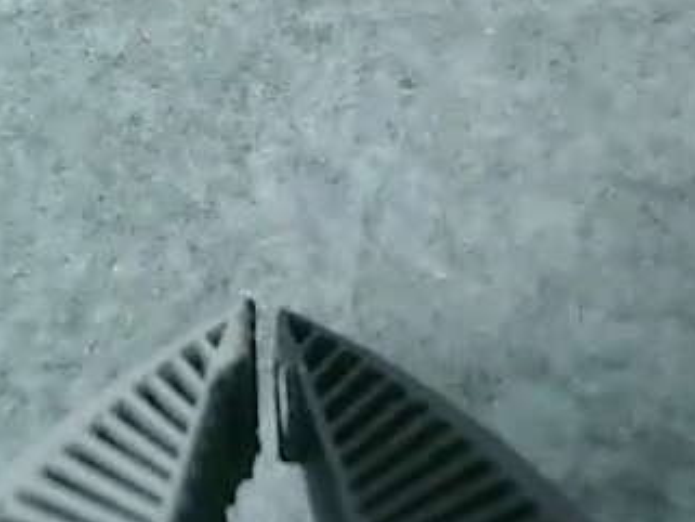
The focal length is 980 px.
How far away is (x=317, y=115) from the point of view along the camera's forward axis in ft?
0.689

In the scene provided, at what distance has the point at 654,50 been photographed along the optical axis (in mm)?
211

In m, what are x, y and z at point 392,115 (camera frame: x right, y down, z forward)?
(0.010, -0.031, 0.208)

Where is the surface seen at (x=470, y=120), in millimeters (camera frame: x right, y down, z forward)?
(26, -30, 206)

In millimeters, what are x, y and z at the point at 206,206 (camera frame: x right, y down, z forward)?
(-29, -11, 201)

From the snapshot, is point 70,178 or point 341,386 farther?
point 70,178

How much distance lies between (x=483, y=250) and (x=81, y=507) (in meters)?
0.116

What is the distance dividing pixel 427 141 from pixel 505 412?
5.9cm

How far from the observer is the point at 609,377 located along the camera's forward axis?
0.182m

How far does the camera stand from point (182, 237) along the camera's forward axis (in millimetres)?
199

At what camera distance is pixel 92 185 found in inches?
8.19

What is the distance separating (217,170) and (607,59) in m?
0.088

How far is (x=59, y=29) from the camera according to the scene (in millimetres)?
230

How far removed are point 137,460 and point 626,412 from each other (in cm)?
10.6

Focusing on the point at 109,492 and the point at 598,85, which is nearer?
the point at 109,492

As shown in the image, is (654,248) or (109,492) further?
(654,248)

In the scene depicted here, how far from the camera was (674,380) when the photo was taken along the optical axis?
18.1 cm

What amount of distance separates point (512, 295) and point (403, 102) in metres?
0.050

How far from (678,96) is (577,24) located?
28 mm

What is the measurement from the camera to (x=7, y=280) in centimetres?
20.1

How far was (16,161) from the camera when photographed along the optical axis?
214 mm
